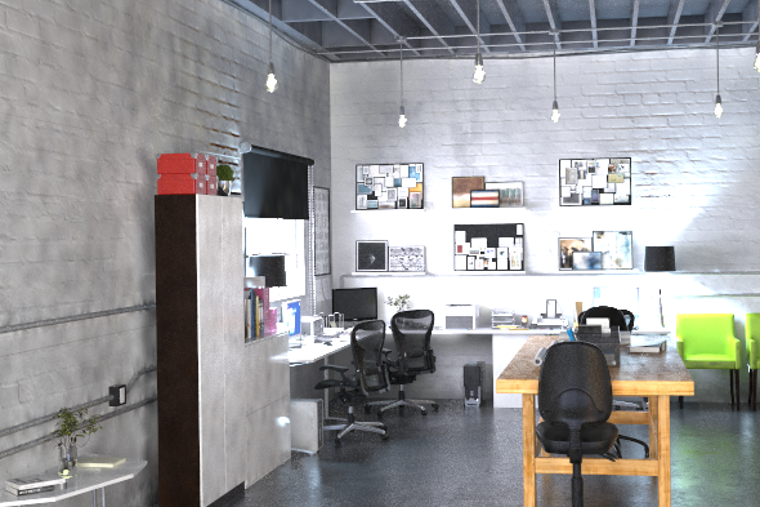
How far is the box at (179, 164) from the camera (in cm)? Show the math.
Edges: (156, 163), (207, 163)
Real size ≈ 32.1 cm
Apparent size = 207 − 156 = 51 px
Focal length ≈ 1140 px
Depth = focal length × real size ÷ apparent size = 1140 × 32.1 ÷ 51 = 717.5 cm
